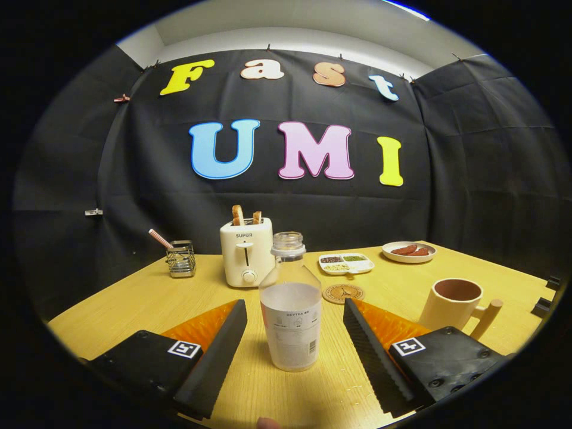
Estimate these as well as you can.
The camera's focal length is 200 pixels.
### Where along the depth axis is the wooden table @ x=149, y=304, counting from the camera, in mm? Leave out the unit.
320

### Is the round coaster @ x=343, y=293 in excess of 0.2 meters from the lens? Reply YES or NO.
YES.

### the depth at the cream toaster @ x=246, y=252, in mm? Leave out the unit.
415

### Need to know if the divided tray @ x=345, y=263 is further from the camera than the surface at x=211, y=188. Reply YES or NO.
NO.

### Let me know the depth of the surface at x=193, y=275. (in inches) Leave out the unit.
20.2

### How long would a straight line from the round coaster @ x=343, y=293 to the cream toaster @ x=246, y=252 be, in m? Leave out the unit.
0.244

